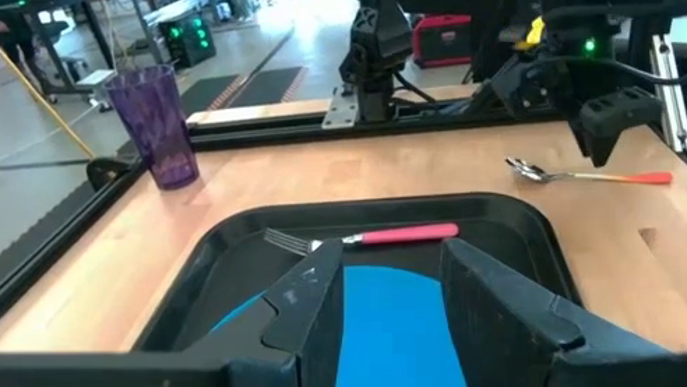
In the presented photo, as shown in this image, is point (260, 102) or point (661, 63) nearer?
point (661, 63)

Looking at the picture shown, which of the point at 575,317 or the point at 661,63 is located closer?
the point at 575,317

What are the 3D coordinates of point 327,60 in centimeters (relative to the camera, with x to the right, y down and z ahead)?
(-14.4, -120.2, 408.1)

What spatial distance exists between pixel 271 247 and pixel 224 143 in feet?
0.99

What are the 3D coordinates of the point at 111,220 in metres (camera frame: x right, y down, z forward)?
(-0.310, 0.035, 0.606)

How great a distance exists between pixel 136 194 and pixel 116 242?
4.50 inches

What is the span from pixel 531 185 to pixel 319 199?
0.25 meters

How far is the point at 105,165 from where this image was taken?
0.68 metres

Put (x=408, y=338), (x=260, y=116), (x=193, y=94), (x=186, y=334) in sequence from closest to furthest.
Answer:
(x=408, y=338), (x=186, y=334), (x=260, y=116), (x=193, y=94)

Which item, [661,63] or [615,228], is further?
[661,63]

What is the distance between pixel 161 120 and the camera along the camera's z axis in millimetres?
600

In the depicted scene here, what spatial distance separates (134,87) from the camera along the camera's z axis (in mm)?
570

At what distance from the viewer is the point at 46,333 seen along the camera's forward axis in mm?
439

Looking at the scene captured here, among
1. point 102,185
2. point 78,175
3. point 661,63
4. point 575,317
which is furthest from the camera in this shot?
point 78,175

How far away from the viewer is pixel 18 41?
3892 mm

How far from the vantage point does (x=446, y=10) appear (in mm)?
865

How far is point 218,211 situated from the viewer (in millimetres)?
577

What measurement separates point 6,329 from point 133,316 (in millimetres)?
137

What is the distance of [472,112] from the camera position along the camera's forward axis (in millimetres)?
651

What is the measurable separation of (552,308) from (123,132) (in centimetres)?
376.1

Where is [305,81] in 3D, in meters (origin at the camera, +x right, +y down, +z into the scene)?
(-0.312, -0.912, 3.685)

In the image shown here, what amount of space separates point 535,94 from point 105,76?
4820mm

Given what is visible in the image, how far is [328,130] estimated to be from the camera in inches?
27.35
